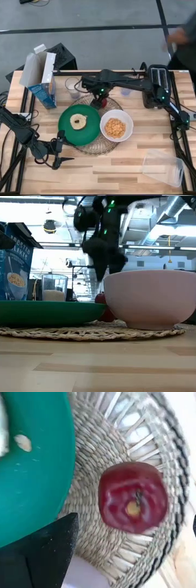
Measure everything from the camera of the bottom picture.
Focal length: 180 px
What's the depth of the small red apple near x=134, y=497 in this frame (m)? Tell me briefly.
0.126m, roughly.
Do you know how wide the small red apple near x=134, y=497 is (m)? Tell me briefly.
Looks like 0.052m.
